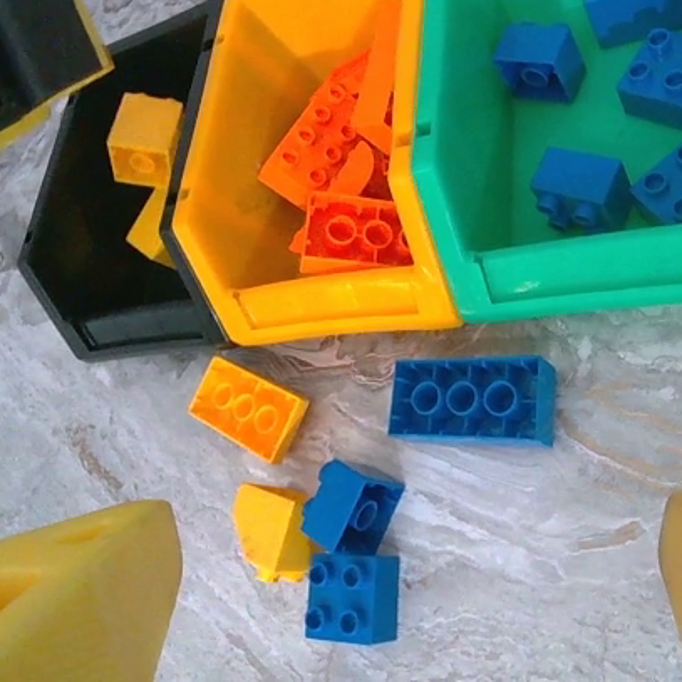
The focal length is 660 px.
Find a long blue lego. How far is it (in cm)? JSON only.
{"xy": [490, 401], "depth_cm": 25.3}
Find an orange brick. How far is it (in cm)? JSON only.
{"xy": [248, 409], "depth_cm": 31.6}
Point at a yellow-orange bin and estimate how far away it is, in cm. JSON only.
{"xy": [297, 20], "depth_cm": 34.4}
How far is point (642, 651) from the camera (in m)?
0.217
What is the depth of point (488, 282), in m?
0.246
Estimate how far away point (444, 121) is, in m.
0.242
